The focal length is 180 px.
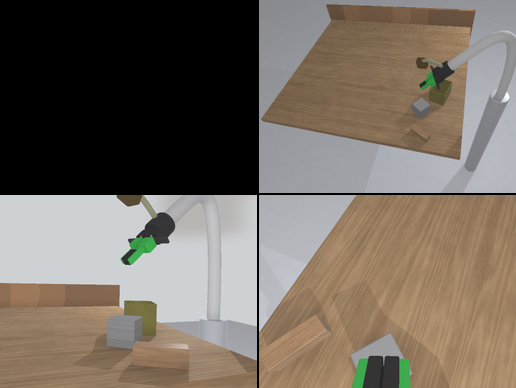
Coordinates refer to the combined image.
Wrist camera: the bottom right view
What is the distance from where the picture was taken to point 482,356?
29.6 cm

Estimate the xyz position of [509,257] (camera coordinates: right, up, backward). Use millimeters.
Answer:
(263, 73, -373)

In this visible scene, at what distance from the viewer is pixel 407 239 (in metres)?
0.38

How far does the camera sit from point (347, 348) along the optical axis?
0.30 metres

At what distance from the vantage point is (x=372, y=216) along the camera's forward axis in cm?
40.3

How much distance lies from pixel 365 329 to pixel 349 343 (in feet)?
0.11

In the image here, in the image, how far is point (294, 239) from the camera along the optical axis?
4.619ft

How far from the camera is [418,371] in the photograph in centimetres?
28.6

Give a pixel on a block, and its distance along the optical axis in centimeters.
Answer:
(294,343), 26.7 centimeters

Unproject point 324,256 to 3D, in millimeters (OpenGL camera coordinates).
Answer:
(-121, 67, -362)

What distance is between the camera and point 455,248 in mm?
378

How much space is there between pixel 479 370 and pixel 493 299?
0.14 metres

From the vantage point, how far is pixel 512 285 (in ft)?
1.14
